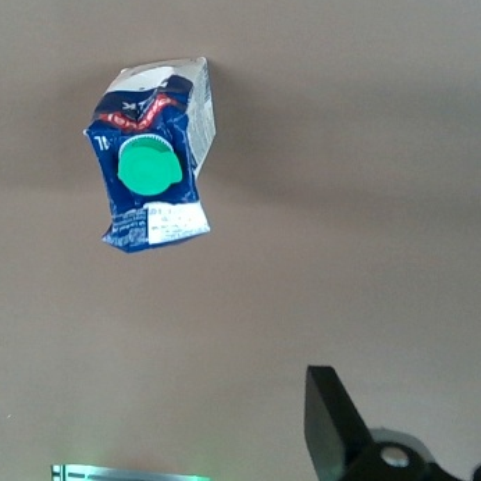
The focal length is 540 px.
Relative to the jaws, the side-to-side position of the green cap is 0.3in left.
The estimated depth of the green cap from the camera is 11.4in.
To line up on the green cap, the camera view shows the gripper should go up.
